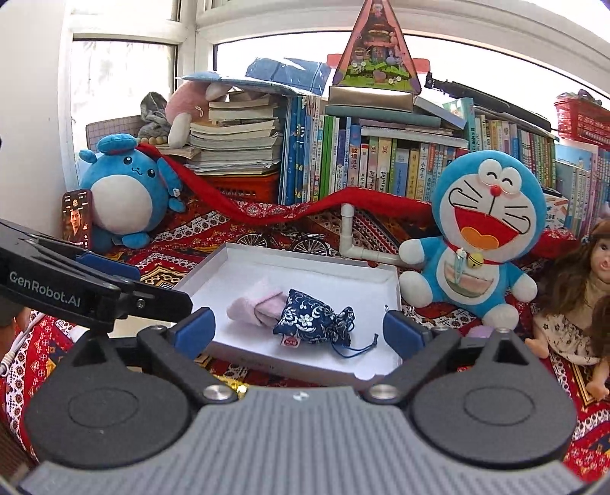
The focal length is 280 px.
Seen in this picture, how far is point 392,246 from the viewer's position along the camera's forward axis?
538 millimetres

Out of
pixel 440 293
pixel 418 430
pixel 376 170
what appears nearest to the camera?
pixel 418 430

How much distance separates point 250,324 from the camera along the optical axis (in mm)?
355

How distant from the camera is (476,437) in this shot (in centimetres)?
3.6

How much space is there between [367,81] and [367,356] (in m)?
0.506

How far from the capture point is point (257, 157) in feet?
1.699

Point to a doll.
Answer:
(587, 301)

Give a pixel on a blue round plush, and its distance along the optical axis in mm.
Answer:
(122, 194), 470 mm

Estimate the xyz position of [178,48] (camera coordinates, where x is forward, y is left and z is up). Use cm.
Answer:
(65.8, 37.7, 59.4)

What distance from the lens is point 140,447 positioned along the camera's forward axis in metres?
0.034

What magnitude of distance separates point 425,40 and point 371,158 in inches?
14.81

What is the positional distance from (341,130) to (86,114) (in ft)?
1.909

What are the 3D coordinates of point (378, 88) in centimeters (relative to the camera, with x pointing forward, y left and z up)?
(48.0, -14.8, 29.8)

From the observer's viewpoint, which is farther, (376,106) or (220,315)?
(376,106)

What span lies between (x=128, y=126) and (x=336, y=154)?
529 millimetres

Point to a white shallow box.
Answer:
(244,263)

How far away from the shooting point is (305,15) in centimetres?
56.2

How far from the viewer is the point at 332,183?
0.550 m

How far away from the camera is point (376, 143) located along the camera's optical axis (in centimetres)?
50.2

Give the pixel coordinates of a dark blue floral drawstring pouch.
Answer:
(315,322)

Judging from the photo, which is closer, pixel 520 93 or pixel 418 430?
pixel 418 430

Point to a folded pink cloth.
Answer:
(252, 307)

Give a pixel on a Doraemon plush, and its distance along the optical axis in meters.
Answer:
(484, 225), 0.307 meters
